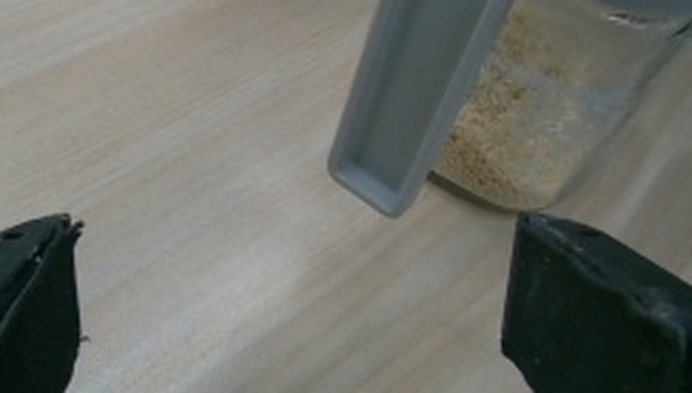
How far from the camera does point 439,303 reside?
162mm

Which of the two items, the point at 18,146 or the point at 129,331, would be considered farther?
the point at 18,146

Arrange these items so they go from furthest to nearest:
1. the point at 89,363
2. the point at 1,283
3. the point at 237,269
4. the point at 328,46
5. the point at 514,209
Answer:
the point at 328,46, the point at 514,209, the point at 237,269, the point at 89,363, the point at 1,283

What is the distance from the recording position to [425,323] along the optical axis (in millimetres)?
157

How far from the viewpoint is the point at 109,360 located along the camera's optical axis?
0.13m

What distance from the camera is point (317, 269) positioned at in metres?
0.16

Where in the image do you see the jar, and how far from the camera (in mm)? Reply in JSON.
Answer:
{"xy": [556, 95], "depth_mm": 154}

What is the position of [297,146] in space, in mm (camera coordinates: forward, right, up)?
(185, -15, 15)

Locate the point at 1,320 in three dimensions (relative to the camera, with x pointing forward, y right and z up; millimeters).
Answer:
(64, -38, -14)

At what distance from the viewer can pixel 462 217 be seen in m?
0.18

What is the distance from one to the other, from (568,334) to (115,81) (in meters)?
0.15

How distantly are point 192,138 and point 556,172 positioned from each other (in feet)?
0.33

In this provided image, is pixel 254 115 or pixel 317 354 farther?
pixel 254 115

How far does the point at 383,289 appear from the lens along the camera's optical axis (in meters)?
0.16

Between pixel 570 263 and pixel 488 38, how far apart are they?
0.05m

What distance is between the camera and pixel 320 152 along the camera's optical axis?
0.19 meters

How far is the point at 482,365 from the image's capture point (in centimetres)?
15.4

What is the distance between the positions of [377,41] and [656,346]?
3.01 inches
